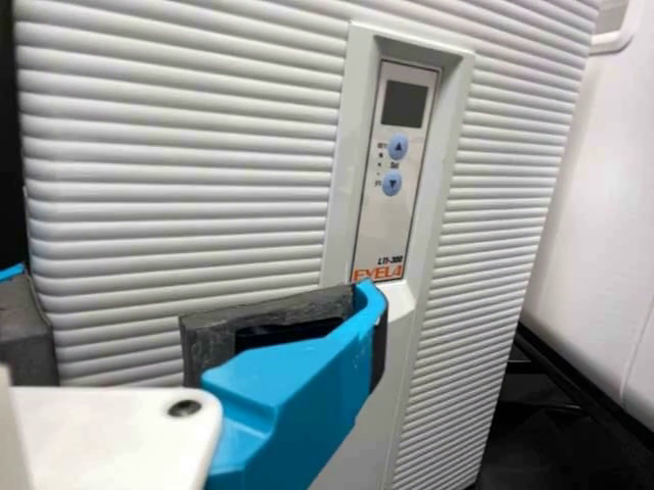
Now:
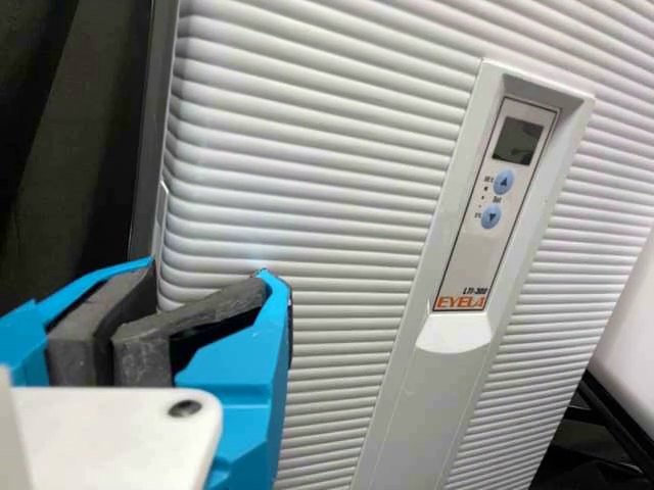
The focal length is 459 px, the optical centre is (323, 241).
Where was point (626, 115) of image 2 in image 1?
[511, 67]
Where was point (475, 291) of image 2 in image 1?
[390, 260]
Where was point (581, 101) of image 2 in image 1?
[461, 58]
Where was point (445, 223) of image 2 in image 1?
[344, 195]
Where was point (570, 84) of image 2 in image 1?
[447, 40]
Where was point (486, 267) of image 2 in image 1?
[397, 235]
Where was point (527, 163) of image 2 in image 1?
[419, 126]
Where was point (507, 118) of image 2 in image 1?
[389, 82]
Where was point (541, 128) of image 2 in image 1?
[425, 89]
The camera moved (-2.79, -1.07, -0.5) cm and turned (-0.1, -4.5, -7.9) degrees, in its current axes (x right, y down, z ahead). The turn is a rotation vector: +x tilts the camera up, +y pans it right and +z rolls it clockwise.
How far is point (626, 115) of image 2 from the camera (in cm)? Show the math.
In image 1: (511, 67)
Lens distortion: small
Corrected for the turn = (511, 67) rotated by (0.1, 4.5, 7.9) degrees = (578, 90)
Parallax in x = 578 − 626 = -48 px
Pixels from centre = 578 − 323 = 255 px
Depth = (focal length × move right − pixels from centre × move ahead) / parallax = (459 × (-2.79) − 255 × (-0.5)) / (-48) = (-1280.61 − (-127.5)) / (-48) = -1153.11 / (-48) = 24.0 cm
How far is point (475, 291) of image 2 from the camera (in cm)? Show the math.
In image 1: (390, 260)
Lens distortion: small
Corrected for the turn = (390, 260) rotated by (0.1, 4.5, 7.9) degrees = (424, 271)
Parallax in x = 424 − 475 = -51 px
Pixels from centre = 424 − 323 = 101 px
Depth = (focal length × move right − pixels from centre × move ahead) / parallax = (459 × (-2.79) − 101 × (-0.5)) / (-51) = (-1280.61 − (-50.5)) / (-51) = -1230.11 / (-51) = 24.1 cm
